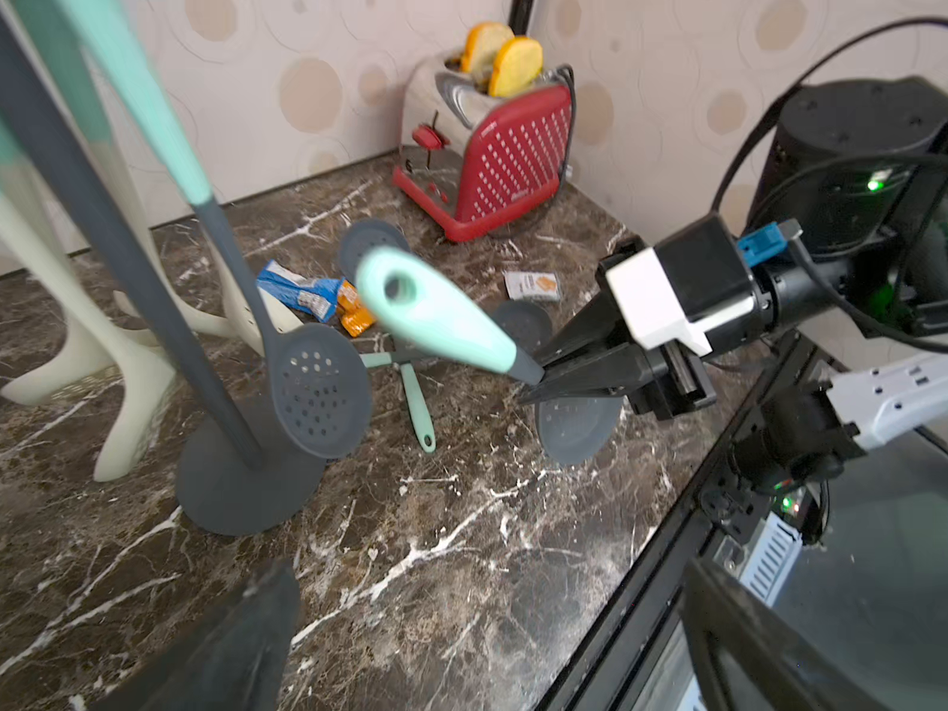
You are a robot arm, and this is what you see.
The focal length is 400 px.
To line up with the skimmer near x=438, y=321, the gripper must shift left.
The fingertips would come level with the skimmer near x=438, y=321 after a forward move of 5.0 centimeters.
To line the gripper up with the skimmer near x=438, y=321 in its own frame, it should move 1.5 centimeters left and 4.0 centimeters up.
